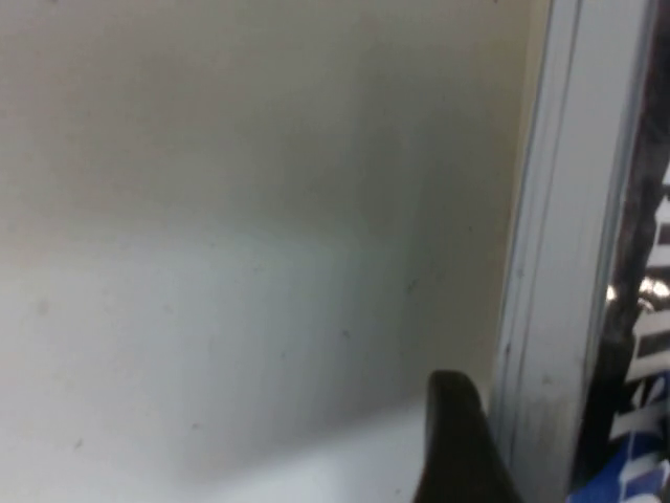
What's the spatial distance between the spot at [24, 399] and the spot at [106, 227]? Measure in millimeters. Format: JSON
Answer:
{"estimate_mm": 35}
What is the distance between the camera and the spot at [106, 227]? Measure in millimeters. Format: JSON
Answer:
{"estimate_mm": 126}
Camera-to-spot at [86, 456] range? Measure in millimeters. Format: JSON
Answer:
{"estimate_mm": 127}
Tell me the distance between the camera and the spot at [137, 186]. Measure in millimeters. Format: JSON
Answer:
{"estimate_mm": 129}
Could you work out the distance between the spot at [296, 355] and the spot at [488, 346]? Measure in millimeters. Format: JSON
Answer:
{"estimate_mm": 77}
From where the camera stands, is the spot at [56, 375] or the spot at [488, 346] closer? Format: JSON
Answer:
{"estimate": "spot at [56, 375]"}
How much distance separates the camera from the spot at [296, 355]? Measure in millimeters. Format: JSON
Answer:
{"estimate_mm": 158}
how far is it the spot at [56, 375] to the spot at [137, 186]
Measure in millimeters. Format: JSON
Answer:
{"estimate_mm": 40}
